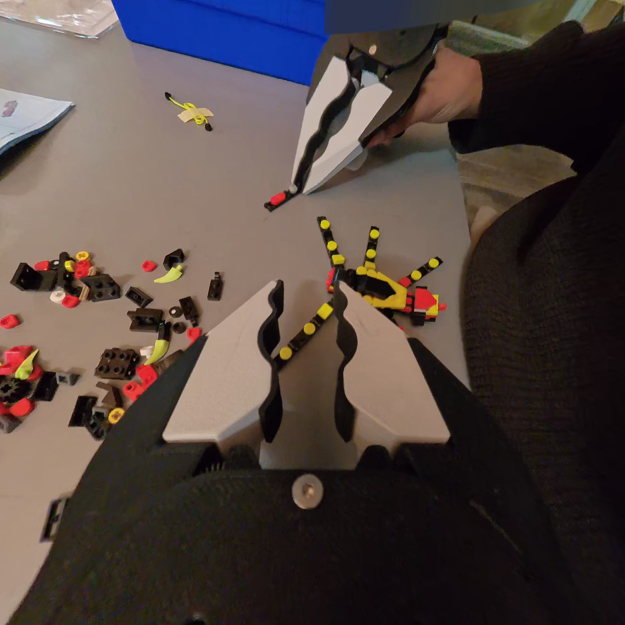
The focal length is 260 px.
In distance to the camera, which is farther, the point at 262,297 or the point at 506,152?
the point at 506,152

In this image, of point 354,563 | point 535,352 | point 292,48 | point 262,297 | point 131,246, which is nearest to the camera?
point 354,563

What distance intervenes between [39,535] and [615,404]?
294 mm

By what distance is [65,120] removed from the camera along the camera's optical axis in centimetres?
25.2

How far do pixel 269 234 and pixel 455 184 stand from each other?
0.230m

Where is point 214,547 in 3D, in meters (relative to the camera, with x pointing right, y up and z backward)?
(-0.016, -0.039, -0.043)

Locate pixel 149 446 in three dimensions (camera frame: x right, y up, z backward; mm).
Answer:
(-38, -31, -61)

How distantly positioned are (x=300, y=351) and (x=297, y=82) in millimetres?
378

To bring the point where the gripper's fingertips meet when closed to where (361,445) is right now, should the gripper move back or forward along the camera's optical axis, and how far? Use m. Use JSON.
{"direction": "back", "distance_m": 0.078}

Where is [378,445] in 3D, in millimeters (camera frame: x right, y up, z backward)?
(15, -31, -61)

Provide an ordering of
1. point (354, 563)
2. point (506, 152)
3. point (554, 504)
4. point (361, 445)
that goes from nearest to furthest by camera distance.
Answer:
point (354, 563), point (361, 445), point (554, 504), point (506, 152)

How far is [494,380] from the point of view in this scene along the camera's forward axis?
0.178 m

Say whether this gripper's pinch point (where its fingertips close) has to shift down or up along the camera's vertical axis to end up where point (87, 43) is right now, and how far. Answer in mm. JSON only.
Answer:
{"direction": "up", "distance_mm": 315}

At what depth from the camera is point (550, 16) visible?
2.805 metres

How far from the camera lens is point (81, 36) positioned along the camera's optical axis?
1.063ft

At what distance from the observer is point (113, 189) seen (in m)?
0.223

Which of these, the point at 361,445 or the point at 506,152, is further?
the point at 506,152

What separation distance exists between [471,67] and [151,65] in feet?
1.174

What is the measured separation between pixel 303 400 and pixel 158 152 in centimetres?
26.7

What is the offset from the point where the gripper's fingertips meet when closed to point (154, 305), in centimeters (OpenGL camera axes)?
(-10.9, -1.0, -2.9)

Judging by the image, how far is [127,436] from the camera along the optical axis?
63 mm

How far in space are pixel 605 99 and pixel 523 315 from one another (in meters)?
0.225

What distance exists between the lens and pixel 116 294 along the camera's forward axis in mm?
177

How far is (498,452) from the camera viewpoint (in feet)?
0.199

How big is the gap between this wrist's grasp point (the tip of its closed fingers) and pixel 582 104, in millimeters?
318

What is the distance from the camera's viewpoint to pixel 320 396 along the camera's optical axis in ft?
0.558

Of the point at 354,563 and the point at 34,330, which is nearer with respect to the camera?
the point at 354,563
